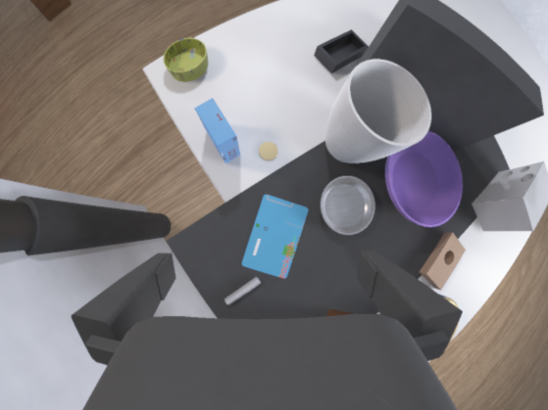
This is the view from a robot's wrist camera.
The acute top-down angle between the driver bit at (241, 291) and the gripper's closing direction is 36°.
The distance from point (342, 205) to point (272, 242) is 0.093m.
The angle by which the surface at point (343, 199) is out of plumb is 90°.
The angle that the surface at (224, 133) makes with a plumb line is 89°.
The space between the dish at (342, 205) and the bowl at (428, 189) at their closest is 0.019m.
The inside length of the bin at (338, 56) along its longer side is 0.061m.
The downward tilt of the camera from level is 84°.
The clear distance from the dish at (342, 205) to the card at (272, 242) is 0.015m.
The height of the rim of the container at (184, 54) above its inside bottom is 0.020m.
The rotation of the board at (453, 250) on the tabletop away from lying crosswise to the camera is 48°.
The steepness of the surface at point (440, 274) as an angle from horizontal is 0°.
